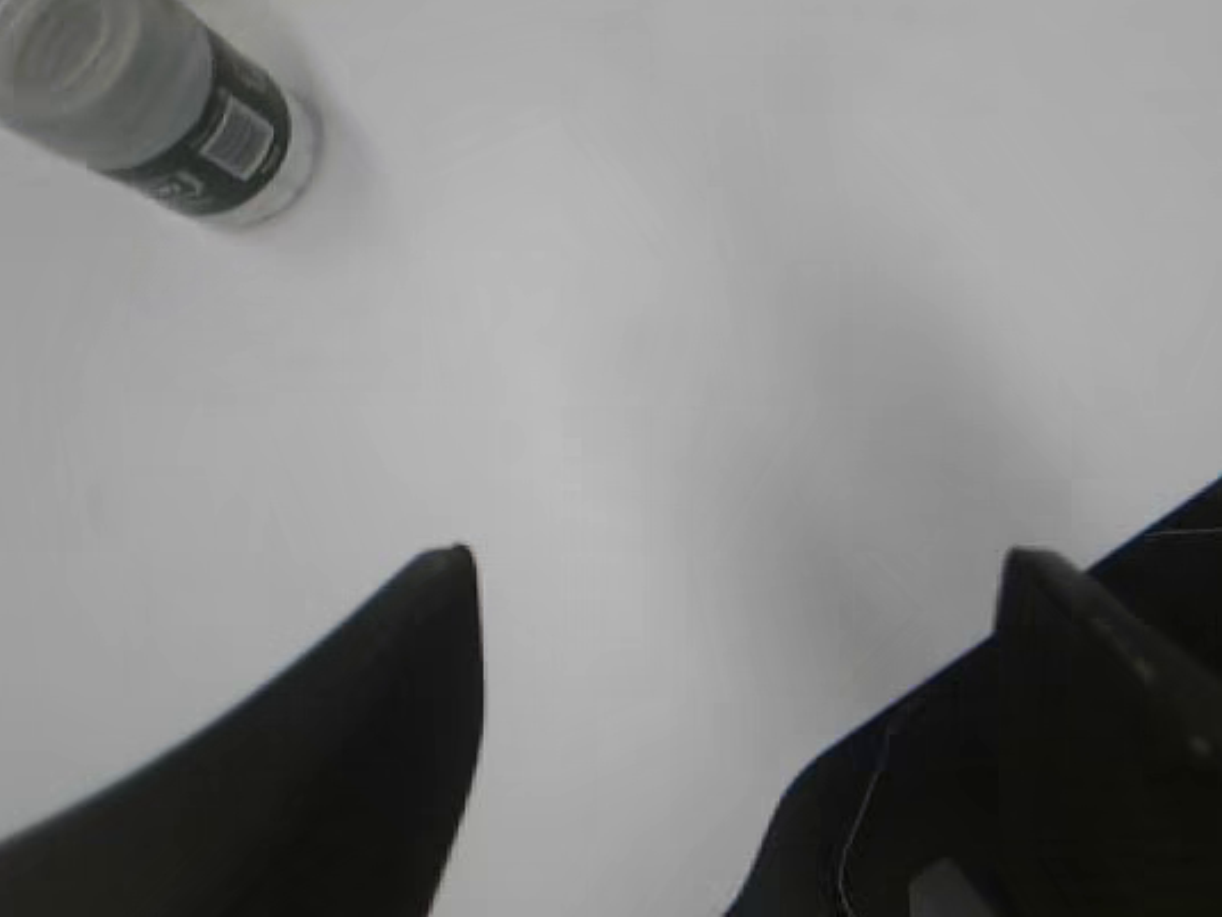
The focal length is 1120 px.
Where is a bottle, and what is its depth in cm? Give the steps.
Location: (101, 67)
Edge pixels: (108, 176), (191, 11)
Size in the image = sqrt((191 - 108)**2 + (176 - 11)**2) = 185 px
Physical size ~ 5.5 cm
Distance = focal length * physical size / size in the image = 1120 * 5.5 / 185 = 33.3 cm
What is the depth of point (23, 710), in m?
0.390
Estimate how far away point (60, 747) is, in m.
0.387
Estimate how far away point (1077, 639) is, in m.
0.096
